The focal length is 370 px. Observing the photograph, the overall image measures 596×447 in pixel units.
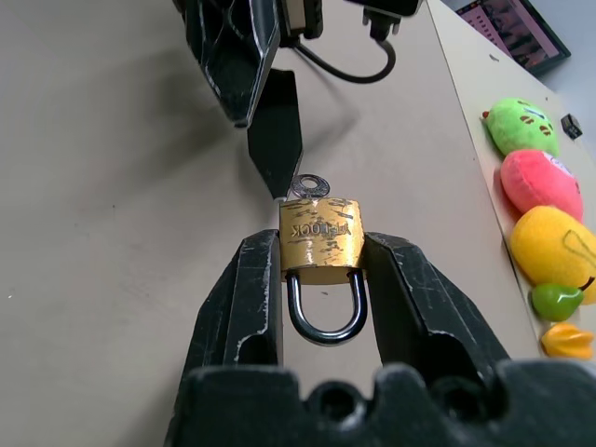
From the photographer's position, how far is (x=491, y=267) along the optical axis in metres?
0.295

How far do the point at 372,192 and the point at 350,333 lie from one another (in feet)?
0.588

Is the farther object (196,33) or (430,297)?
(196,33)

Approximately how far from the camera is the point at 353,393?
0.050m

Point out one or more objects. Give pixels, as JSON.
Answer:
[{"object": "key", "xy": [309, 183]}]

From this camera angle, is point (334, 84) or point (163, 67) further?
point (334, 84)

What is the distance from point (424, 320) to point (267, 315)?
0.027 meters

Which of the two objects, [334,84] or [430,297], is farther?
[334,84]

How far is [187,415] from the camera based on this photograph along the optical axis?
45 millimetres

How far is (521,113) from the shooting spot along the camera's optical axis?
392 millimetres

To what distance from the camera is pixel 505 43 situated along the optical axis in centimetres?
86.3

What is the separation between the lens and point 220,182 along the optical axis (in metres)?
0.192

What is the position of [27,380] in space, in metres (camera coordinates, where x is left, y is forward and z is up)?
(0.083, 0.113, -0.049)

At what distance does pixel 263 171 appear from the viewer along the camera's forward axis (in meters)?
0.179

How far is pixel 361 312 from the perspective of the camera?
0.284 ft

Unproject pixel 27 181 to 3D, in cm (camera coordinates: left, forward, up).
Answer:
(10.3, 14.0, 1.6)

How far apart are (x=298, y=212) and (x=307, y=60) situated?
22.0 cm

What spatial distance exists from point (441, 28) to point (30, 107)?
1.760ft
